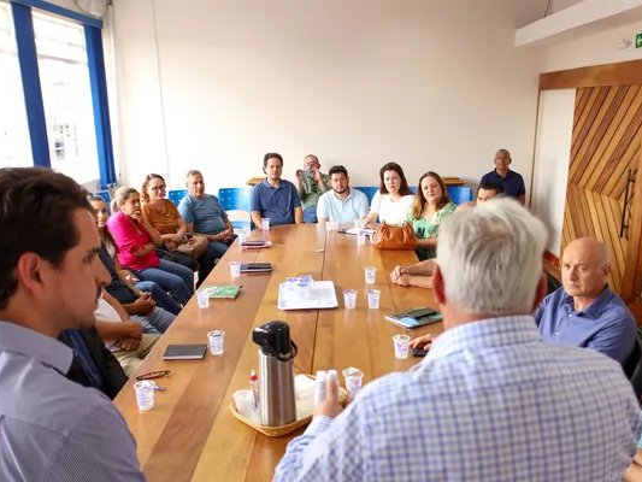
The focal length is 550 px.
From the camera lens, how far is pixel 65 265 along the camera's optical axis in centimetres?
101

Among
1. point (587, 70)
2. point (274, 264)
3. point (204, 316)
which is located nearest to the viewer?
point (204, 316)

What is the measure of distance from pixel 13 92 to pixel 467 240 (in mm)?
5134

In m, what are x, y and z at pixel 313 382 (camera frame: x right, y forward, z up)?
(-0.02, 1.85, -0.47)

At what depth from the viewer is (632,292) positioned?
433 cm

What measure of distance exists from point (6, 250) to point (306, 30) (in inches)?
237

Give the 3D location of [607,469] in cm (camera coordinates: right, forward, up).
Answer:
(54, 101, -43)

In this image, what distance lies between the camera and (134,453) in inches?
43.6

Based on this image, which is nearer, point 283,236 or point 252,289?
point 252,289

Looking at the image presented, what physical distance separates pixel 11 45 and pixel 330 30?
128 inches

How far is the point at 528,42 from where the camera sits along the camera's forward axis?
19.5 ft

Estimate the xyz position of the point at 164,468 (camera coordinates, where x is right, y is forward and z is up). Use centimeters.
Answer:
(-41, 149, -60)

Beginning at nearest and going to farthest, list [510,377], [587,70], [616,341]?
[510,377]
[616,341]
[587,70]

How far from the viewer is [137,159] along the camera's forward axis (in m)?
6.76

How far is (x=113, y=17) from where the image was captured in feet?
20.7

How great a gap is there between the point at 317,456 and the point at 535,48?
660cm

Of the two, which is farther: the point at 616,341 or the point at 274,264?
the point at 274,264

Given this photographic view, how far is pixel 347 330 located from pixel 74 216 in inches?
58.4

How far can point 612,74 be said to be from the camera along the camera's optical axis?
465cm

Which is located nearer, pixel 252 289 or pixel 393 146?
pixel 252 289

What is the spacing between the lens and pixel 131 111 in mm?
6621

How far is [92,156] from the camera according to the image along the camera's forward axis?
6.60m

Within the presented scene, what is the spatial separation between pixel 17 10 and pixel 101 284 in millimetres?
4656
